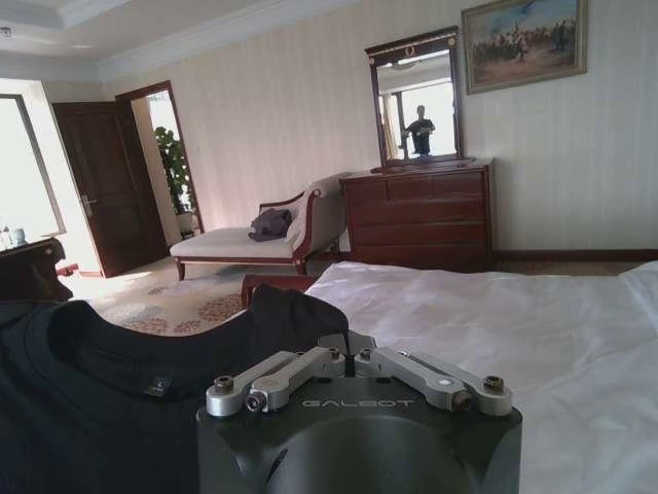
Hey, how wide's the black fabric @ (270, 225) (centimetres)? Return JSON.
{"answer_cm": 37}
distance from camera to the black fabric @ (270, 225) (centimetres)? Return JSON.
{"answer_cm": 373}
